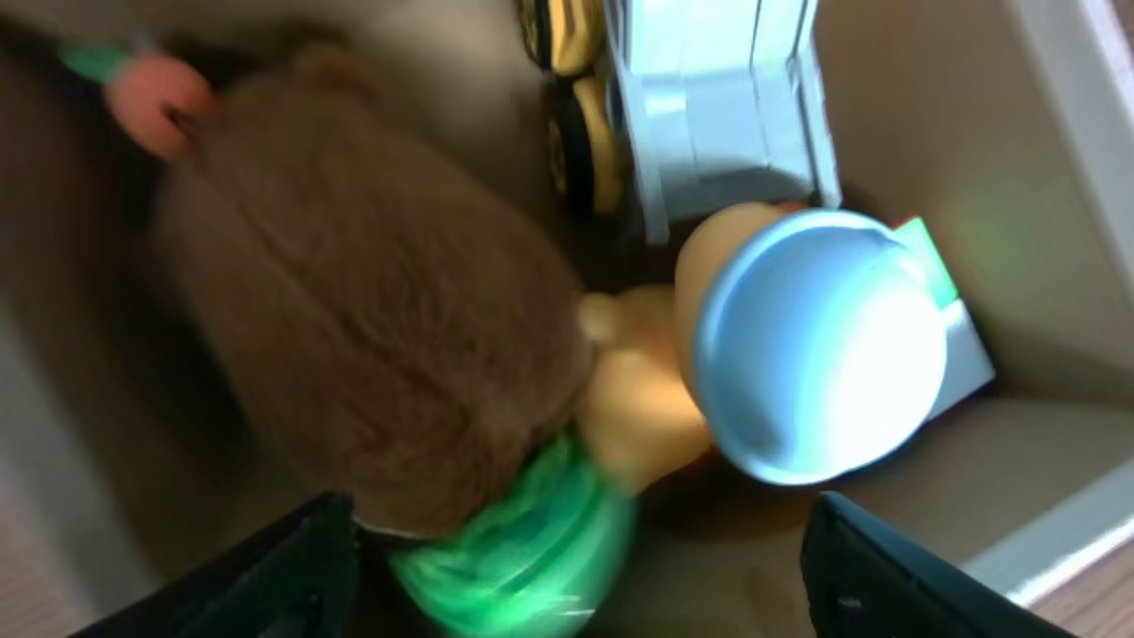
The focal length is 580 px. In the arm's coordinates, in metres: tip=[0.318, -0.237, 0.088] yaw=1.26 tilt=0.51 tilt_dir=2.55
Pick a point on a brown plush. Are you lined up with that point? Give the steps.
Brown plush: pixel (376, 289)
Going straight down, the gripper lands at: (543, 478)
Offset right in the picture ≈ -0.033 m
Offset up in the picture ≈ 0.040 m
Picture right, in the arm's axes = (cos(yaw), sin(yaw)) = (cos(1.26), sin(1.26)) = (0.306, 0.952)
Picture up, in the arm's axes = (-sin(yaw), cos(yaw)) = (-0.952, 0.306)
Move = offset right × picture right + offset up × picture up = -0.033 × (0.306, 0.952) + 0.040 × (-0.952, 0.306) = (-0.048, -0.019) m
New position = tip + move = (0.318, -0.237) + (-0.048, -0.019) = (0.270, -0.256) m
Length of the move = √((-0.048)² + (-0.019)²) = 0.052 m
Lined up (within 0.02 m)? 0.052 ≥ 0.02, so no
